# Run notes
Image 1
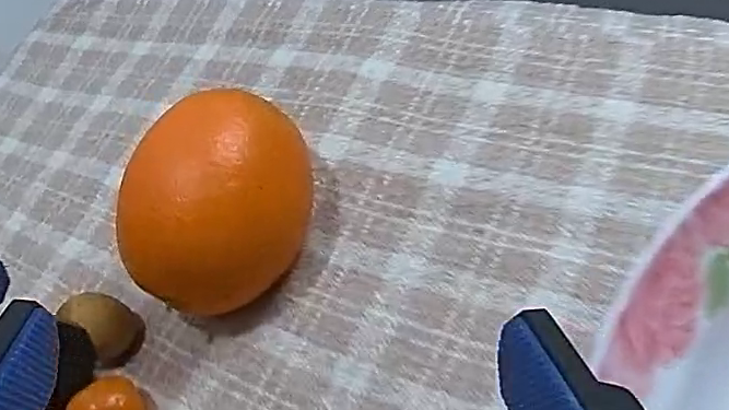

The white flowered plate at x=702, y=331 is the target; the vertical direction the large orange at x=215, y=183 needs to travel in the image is down.
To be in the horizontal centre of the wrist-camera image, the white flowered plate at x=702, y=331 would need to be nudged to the left.
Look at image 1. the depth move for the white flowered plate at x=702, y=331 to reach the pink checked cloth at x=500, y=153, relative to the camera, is farther
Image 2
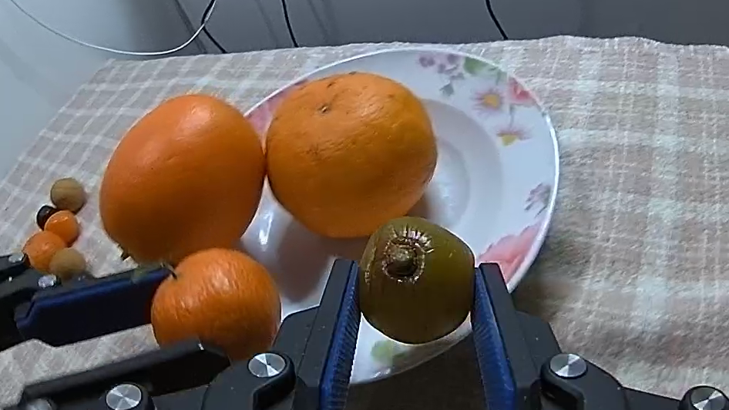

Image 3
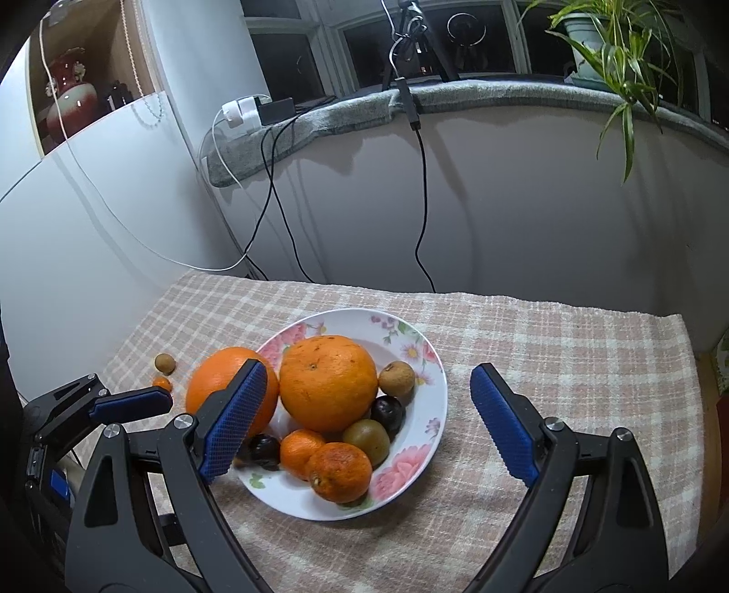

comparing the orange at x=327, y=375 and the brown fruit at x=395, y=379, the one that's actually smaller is the brown fruit.
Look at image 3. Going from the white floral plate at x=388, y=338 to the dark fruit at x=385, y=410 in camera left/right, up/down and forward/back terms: 0.5 centimeters to the left, 4.2 centimeters down and 5.1 centimeters back.
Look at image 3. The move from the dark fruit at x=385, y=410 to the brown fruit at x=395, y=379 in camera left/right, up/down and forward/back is 0.7 centimeters to the right, 2.1 centimeters up and 0.5 centimeters forward.
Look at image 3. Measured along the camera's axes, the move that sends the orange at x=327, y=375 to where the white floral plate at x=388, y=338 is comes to 4.2 centimeters to the right, 1.4 centimeters up and 5.8 centimeters forward.
